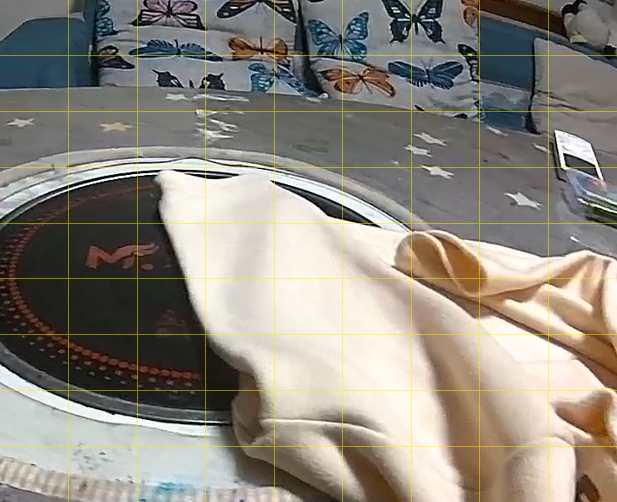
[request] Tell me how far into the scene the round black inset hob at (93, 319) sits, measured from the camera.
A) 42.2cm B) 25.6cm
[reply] B) 25.6cm
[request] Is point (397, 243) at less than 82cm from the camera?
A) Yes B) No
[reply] A) Yes
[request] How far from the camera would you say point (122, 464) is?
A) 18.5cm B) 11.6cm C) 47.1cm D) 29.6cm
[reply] A) 18.5cm
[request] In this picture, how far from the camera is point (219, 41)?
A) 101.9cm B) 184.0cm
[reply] B) 184.0cm
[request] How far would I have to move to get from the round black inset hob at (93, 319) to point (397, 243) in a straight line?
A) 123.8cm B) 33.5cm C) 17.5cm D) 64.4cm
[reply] C) 17.5cm
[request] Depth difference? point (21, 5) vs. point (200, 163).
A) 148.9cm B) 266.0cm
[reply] A) 148.9cm
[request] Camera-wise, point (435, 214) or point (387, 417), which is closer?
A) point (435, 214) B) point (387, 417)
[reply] B) point (387, 417)
